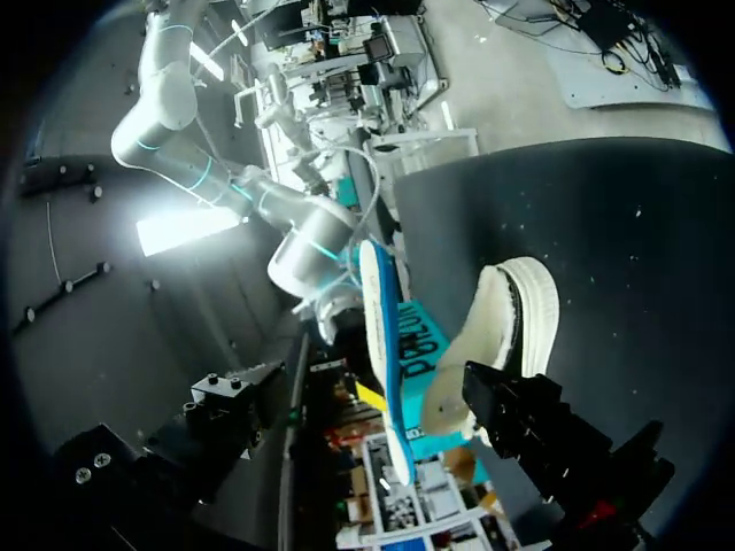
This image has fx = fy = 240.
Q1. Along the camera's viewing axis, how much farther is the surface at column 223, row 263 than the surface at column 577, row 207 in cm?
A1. about 314.2 centimeters

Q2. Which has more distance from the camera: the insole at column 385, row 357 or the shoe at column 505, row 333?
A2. the shoe

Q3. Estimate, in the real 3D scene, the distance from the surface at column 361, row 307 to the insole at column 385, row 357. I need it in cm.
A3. about 22.4 centimeters

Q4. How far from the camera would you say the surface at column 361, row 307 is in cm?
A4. about 37.0 centimeters

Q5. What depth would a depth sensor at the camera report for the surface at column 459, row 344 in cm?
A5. about 23.7 centimeters

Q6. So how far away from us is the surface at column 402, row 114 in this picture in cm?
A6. about 216.2 centimeters

